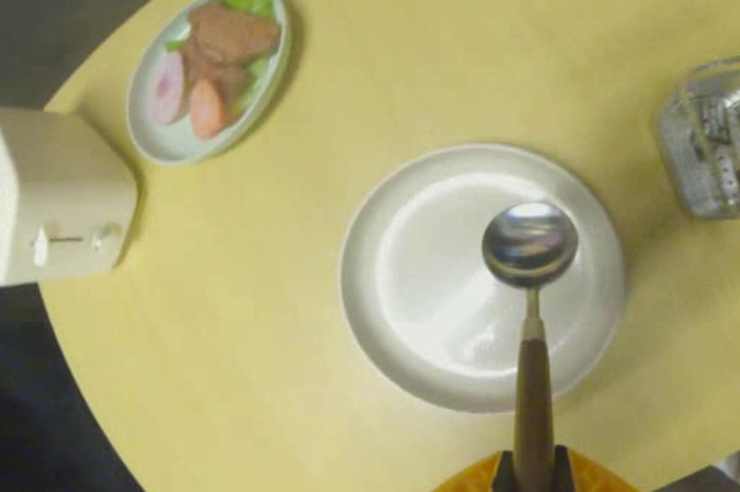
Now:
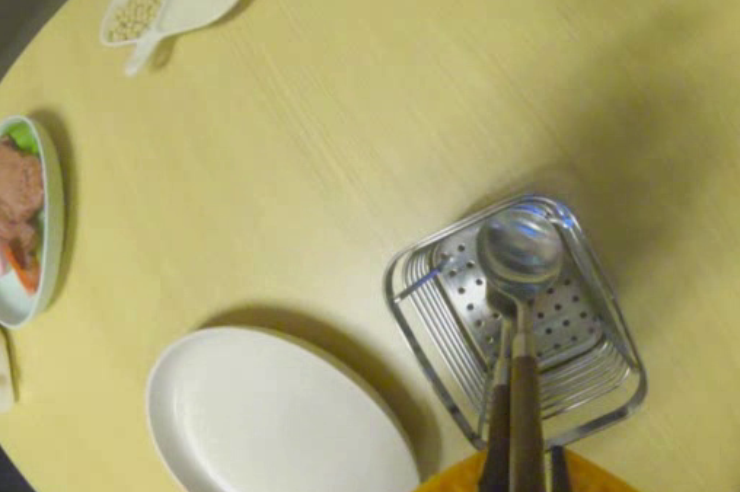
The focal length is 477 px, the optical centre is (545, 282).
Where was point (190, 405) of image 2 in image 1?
[392, 234]
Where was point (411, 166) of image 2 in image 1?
[638, 66]
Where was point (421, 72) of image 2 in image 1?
[644, 10]
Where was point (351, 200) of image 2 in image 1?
[592, 81]
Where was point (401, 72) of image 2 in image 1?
[629, 7]
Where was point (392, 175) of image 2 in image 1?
[624, 70]
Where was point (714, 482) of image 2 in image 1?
out of view
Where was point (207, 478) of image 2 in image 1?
[378, 316]
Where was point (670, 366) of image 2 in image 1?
out of view
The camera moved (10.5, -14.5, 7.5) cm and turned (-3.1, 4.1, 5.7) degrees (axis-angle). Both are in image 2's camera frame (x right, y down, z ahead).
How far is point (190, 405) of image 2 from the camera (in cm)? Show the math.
Same point in image 1: (392, 234)
Lens distortion: too large to triangulate
Depth ≈ 25.5 cm
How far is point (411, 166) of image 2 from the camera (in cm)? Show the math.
Same point in image 1: (638, 66)
Lens distortion: too large to triangulate
Depth ≈ 25.7 cm
